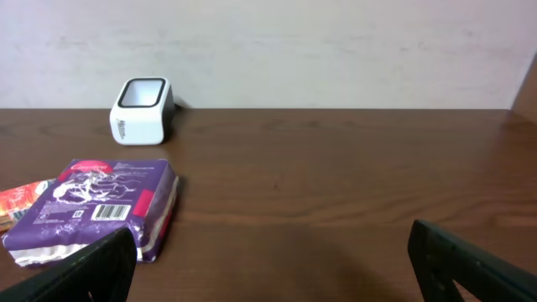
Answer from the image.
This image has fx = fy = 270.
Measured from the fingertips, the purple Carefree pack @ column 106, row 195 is 24.0 cm away.
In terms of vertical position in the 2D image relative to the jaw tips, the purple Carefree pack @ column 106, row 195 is further up.
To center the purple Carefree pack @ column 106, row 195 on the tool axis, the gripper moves 16.2 cm left and 8.4 cm down.
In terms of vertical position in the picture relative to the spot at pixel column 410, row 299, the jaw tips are further up.
